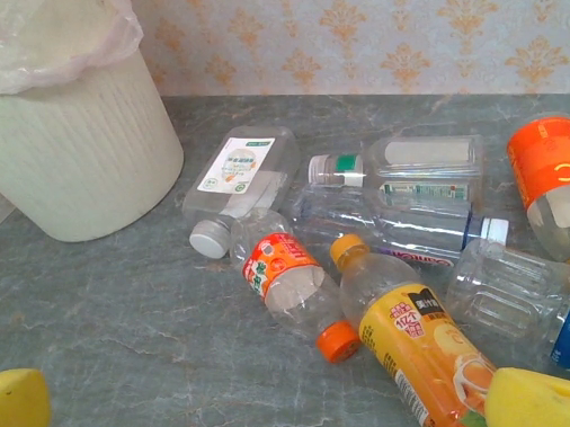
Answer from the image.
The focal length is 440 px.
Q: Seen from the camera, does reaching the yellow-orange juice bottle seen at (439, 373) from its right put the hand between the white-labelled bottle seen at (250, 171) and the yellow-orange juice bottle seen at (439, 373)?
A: no
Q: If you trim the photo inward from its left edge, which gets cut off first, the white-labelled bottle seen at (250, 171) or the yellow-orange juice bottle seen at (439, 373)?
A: the white-labelled bottle
